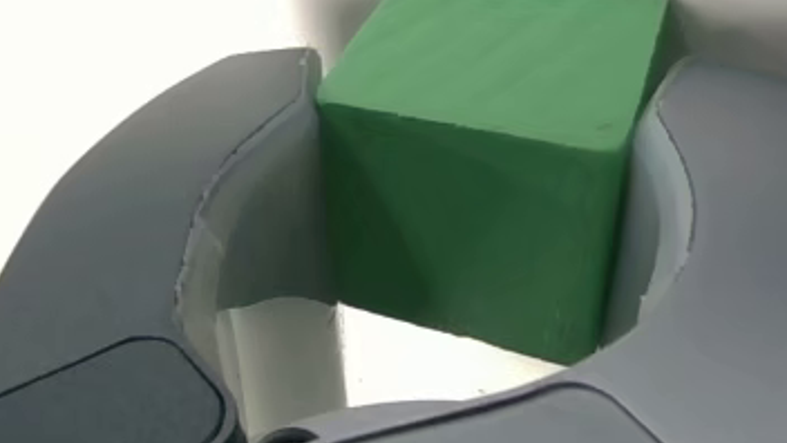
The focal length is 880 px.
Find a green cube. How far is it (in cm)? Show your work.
Pixel: (484, 104)
Edges: (320, 106), (624, 180)
Apparent size = √((624 - 320)² + (180 - 106)²) = 313 px
Actual size ≈ 3.7 cm
Depth = focal length × actual size / apparent size = 880 × 3.7 / 313 = 10.4 cm
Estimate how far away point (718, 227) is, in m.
0.078
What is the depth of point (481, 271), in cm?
11.2
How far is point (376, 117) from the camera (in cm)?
10.7
